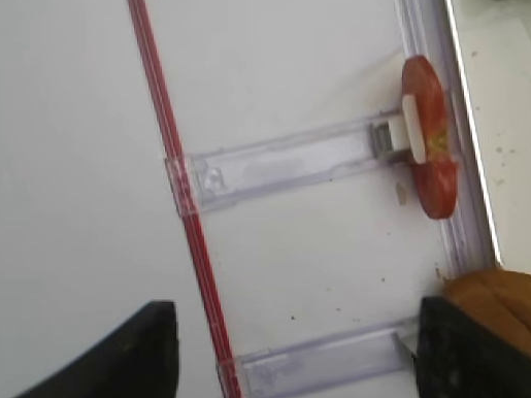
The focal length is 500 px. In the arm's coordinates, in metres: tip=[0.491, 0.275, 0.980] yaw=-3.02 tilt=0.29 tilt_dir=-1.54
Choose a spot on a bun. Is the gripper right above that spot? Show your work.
Bun: at (512, 303)
Where the gripper would land: (284, 233)
Error right in the image ≈ 0.128 m
Error up in the image ≈ -0.034 m
Image right, in the arm's axes = (cos(yaw), sin(yaw)) = (cos(-3.02), sin(-3.02)) = (-0.993, -0.121)
Image up, in the arm's axes = (-sin(yaw), cos(yaw)) = (0.121, -0.993)
Move = error right * image right + error up * image up = 0.128 * (-0.993, -0.121) + (-0.034) * (0.121, -0.993) = (-0.131, 0.018) m
Target = tip + move = (0.491, 0.275) + (-0.131, 0.018) = (0.360, 0.293) m
Length of the move = sqrt((-0.131)^2 + 0.018^2) = 0.132 m
Lined up (within 0.02 m)? 0.132 >= 0.02, so no
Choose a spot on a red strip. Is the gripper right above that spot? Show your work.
Red strip: at (175, 164)
Where the gripper would land: (284, 233)
Error right in the image ≈ -0.070 m
Error up in the image ≈ 0.046 m
Image right, in the arm's axes = (cos(yaw), sin(yaw)) = (cos(-3.02), sin(-3.02)) = (-0.993, -0.121)
Image up, in the arm's axes = (-sin(yaw), cos(yaw)) = (0.121, -0.993)
Move = error right * image right + error up * image up = -0.070 * (-0.993, -0.121) + 0.046 * (0.121, -0.993) = (0.075, -0.037) m
Target = tip + move = (0.491, 0.275) + (0.075, -0.037) = (0.566, 0.238) m
Length of the move = sqrt(0.075^2 + (-0.037)^2) = 0.084 m
Lined up (within 0.02 m)? 0.084 >= 0.02, so no
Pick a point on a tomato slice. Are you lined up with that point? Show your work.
Tomato slice: at (434, 175)
Where the gripper would land: (284, 233)
Error right in the image ≈ 0.082 m
Error up in the image ≈ 0.037 m
Image right, in the arm's axes = (cos(yaw), sin(yaw)) = (cos(-3.02), sin(-3.02)) = (-0.993, -0.121)
Image up, in the arm's axes = (-sin(yaw), cos(yaw)) = (0.121, -0.993)
Move = error right * image right + error up * image up = 0.082 * (-0.993, -0.121) + 0.037 * (0.121, -0.993) = (-0.077, -0.047) m
Target = tip + move = (0.491, 0.275) + (-0.077, -0.047) = (0.414, 0.228) m
Length of the move = sqrt((-0.077)^2 + (-0.047)^2) = 0.090 m
Lined up (within 0.02 m)? 0.090 >= 0.02, so no
